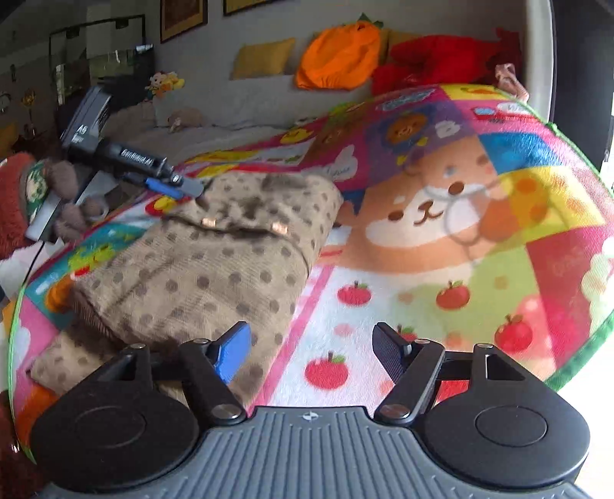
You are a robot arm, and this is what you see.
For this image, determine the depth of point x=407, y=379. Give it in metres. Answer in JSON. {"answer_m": 0.070}
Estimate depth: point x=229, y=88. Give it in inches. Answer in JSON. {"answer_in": 54.6}
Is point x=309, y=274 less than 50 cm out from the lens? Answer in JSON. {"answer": true}
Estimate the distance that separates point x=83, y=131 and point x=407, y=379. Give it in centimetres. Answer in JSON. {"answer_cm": 32.0}
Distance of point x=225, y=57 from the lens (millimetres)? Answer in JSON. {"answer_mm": 1481}
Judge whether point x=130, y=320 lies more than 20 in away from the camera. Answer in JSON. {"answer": false}
